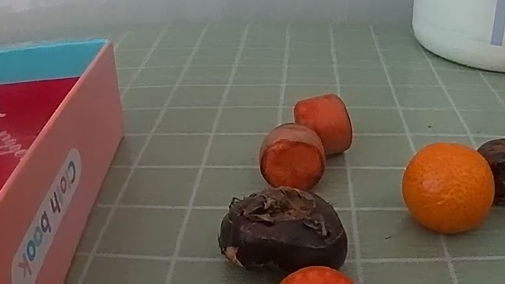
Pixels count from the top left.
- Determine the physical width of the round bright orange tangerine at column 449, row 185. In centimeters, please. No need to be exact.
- 4 cm, roughly.
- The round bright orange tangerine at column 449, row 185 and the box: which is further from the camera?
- The box, I'd say.
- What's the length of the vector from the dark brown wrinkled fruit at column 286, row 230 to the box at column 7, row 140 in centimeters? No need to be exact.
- Just about 21 cm.
